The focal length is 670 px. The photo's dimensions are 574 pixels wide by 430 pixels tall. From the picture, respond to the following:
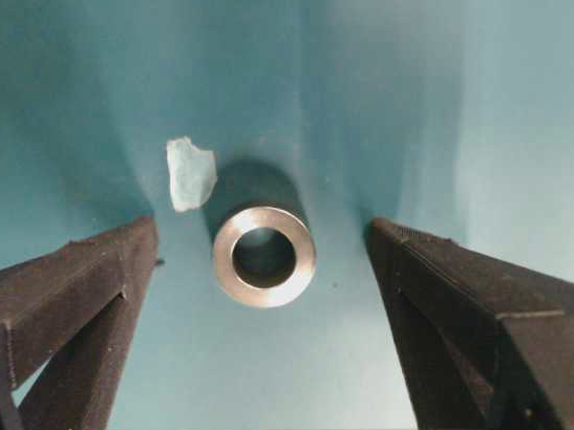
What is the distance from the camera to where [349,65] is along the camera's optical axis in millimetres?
160

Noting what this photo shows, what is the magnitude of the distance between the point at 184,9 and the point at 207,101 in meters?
0.022

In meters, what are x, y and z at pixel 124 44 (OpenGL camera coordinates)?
(-0.038, 0.040, -0.156)

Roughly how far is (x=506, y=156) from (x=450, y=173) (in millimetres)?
14

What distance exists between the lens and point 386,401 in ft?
0.602

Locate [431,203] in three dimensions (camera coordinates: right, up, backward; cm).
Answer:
(3.7, 0.3, -17.0)

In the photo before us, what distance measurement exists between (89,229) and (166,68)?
45mm

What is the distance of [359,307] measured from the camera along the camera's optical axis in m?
0.176

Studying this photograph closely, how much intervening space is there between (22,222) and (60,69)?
4.0cm

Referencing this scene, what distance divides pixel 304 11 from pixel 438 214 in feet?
0.199

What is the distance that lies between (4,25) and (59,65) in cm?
1.5

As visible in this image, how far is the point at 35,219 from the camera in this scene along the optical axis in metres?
0.166

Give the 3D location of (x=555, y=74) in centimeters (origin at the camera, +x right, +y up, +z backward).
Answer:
(6.5, 3.4, -16.2)

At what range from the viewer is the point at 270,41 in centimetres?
15.8

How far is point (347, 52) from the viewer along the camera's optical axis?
159mm

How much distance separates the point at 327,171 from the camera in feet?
0.546

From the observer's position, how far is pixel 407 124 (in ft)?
0.538

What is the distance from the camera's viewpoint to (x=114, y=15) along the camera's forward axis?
0.507 ft
